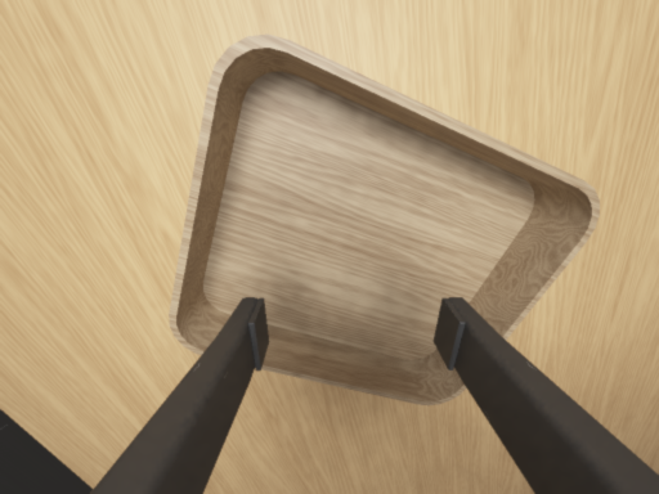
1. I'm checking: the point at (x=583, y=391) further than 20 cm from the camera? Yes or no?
Yes.
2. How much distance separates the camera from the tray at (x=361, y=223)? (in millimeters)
161
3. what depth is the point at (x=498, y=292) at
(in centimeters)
16.9
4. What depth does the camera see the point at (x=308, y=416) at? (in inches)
9.3
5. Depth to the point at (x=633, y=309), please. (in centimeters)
20.5
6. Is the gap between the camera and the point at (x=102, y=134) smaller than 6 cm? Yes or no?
No.
